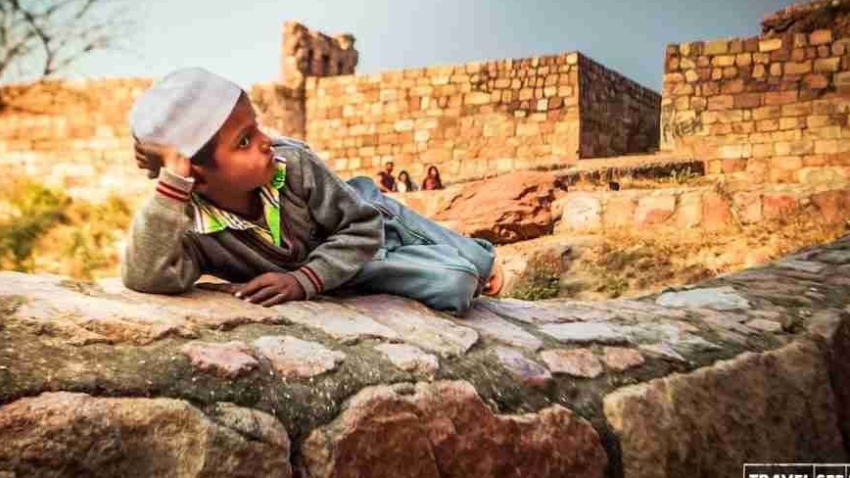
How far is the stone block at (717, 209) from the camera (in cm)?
575.4
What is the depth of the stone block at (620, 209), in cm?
596.9
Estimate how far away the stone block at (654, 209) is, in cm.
589.5
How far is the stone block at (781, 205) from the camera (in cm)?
564.1
